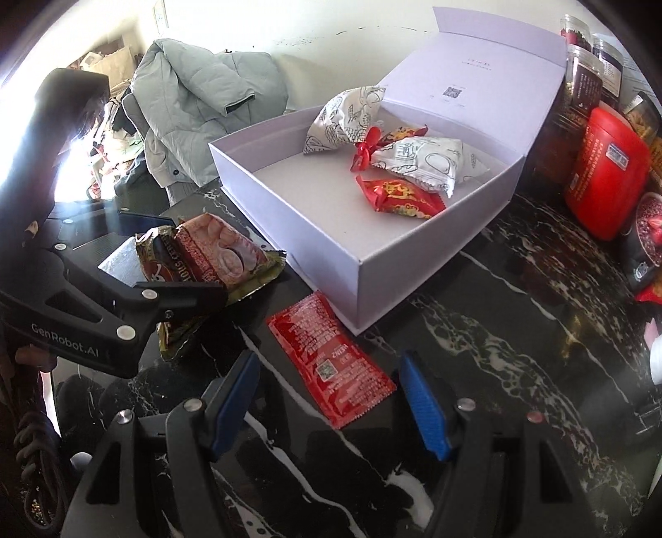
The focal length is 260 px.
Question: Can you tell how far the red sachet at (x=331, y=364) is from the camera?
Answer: Approximately 12.8 cm.

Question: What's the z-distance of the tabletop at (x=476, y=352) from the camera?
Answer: That's 12.9 cm.

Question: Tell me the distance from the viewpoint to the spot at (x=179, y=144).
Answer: About 50.5 cm from the camera.

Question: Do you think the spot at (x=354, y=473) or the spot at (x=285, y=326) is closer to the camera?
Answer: the spot at (x=354, y=473)

